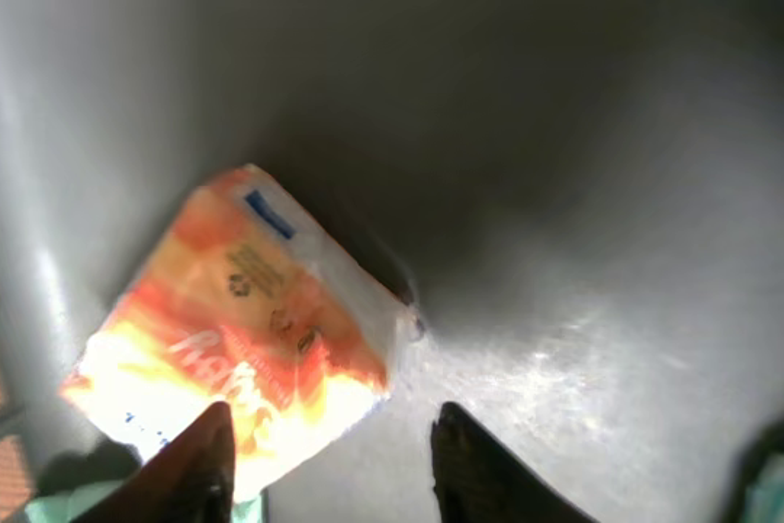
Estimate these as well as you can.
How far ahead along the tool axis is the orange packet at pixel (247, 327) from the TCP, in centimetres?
0.7 cm
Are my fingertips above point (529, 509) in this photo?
yes
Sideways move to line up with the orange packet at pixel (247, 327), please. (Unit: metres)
left: 0.015 m
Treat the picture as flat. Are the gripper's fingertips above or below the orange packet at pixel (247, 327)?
below
